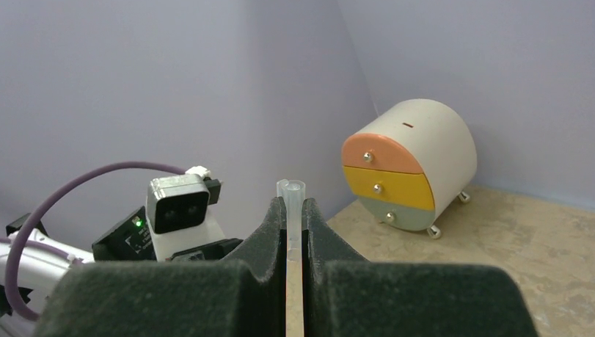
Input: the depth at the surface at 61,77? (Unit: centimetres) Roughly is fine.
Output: Roughly 62 cm from the viewpoint.
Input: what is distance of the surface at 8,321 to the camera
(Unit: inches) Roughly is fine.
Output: Roughly 25 in.
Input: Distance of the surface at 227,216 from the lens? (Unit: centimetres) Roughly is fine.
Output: The camera is 81 cm from the surface at 227,216.
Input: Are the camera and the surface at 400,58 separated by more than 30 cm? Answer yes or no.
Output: Yes.
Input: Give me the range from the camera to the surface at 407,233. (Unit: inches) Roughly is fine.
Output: Roughly 28 in.
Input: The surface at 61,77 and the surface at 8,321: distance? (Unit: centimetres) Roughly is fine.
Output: About 50 cm, straight-line.
